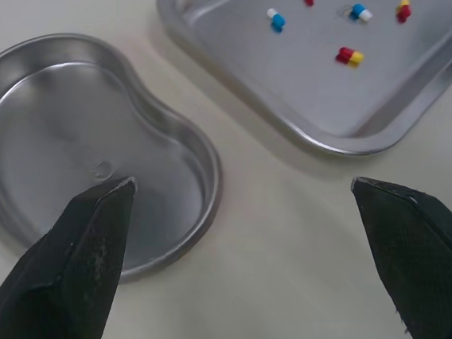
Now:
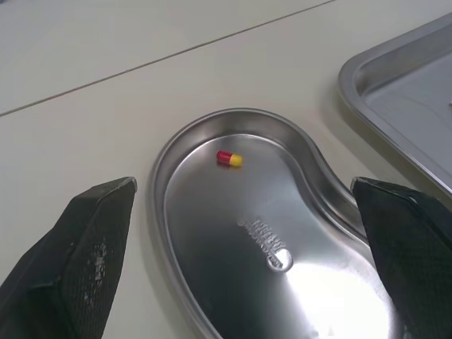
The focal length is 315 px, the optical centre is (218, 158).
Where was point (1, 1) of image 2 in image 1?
out of view
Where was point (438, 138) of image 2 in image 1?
[254, 45]
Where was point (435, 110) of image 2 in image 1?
[254, 21]
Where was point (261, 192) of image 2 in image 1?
[87, 116]
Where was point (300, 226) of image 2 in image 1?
[124, 140]
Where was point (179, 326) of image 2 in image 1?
[0, 248]
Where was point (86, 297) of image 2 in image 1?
on the gripper
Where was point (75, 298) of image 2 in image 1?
on the gripper
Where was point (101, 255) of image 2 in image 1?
on the gripper
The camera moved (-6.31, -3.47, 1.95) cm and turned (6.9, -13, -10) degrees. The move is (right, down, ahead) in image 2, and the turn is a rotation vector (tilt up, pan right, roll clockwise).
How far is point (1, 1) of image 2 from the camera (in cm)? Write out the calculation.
Same point in image 1: out of view, so can't triangulate
Estimated depth ≈ 35.4 cm
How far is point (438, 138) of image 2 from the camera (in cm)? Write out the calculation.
Same point in image 1: (254, 45)
Lens distortion: small
Without the rotation = (254, 45) rotated by (-6.9, 13, 10) degrees = (344, 95)
Shift in x = 344 - 438 = -94 px
Pixels from centre = 344 - 218 = 126 px
Depth = (focal length * move right - pixels from centre * move ahead) / shift = (315 * (-6.31) - 126 * 1.95) / (-94) = (-1987.65 - 245.7) / (-94) = -2233.35 / (-94) = 23.8 cm
